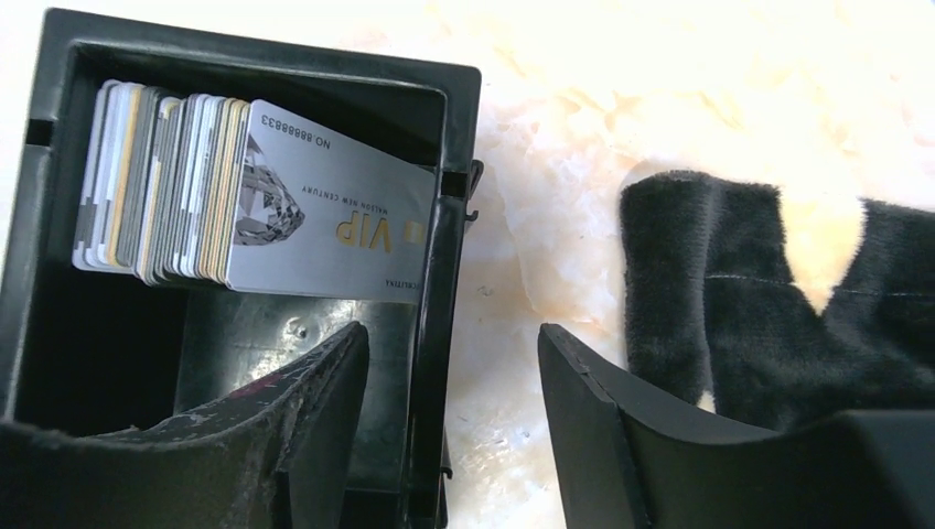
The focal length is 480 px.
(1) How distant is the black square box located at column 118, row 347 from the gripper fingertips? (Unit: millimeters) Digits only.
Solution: 110
